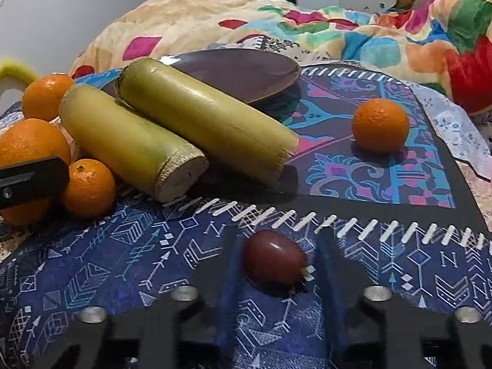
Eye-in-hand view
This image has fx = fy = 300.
1. The lone orange near (380,125) less wide than 50 mm?
yes
2. Is the lone orange near (380,125) nearer the camera than the dark purple fruit near (273,257), or is it the reverse? Tell me briefly.
That's the dark purple fruit.
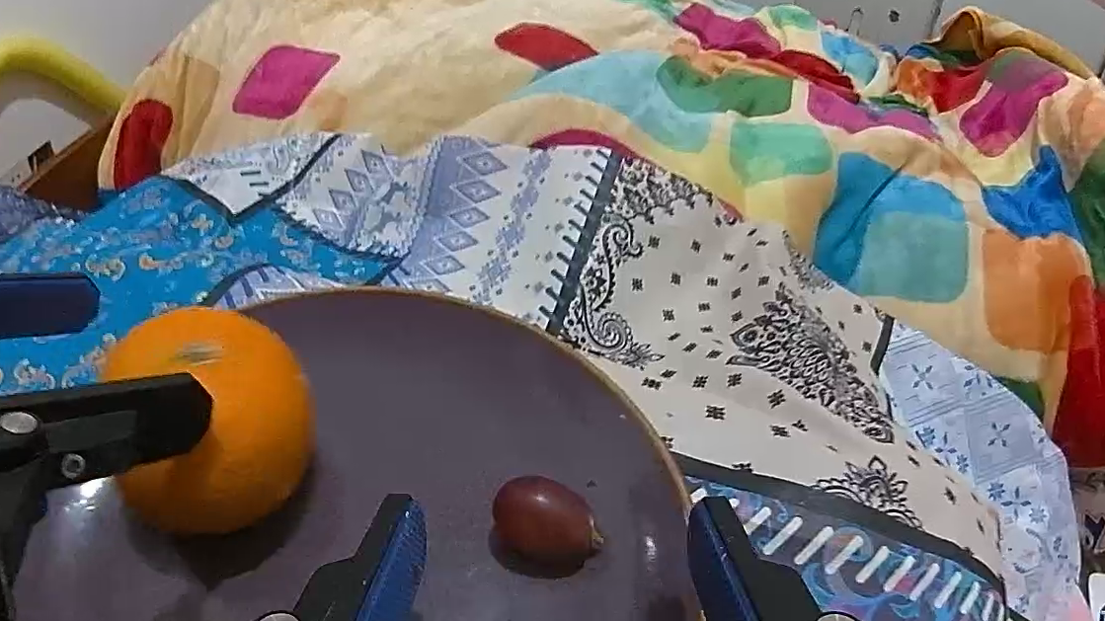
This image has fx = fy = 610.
3. The small dark red fruit near (546,514) less wide than 10 mm?
no
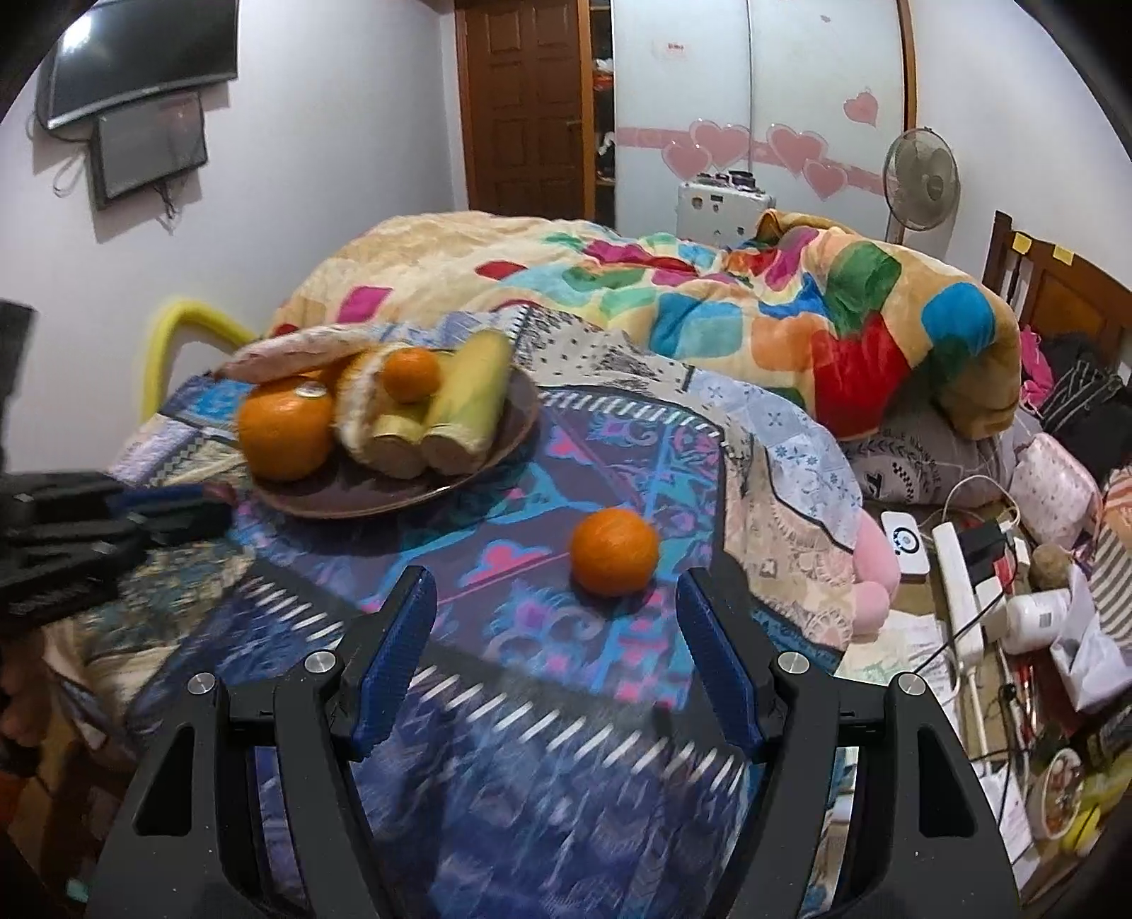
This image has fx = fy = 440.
4. The small orange near (615,550) less wide than 50 mm?
yes
